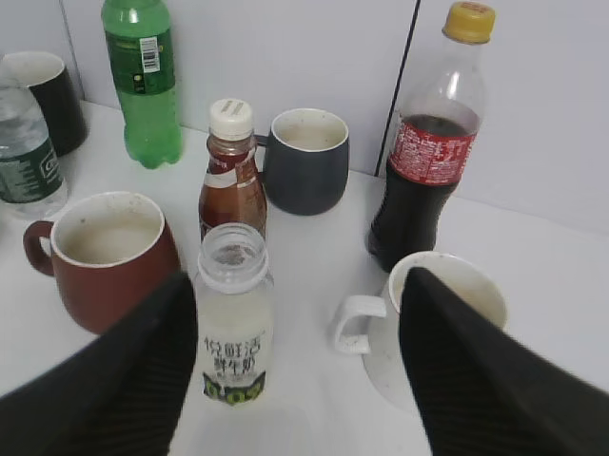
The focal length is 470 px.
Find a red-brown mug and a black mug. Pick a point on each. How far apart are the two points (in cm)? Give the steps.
Red-brown mug: at (112, 247), depth ≈ 38.2 cm
Black mug: at (305, 173), depth ≈ 43.4 cm
Difference in the image plane ≈ 17.0 cm
Depth difference = 43.4 − 38.2 = 5.2 cm
Distance = √(difference in the image plane² + depth difference²) = √(17.0² + 5.2²) = 17.8 cm
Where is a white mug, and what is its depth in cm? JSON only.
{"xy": [379, 346], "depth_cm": 32.8}
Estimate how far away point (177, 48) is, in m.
0.515
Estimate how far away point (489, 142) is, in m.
0.469
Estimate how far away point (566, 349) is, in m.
0.383
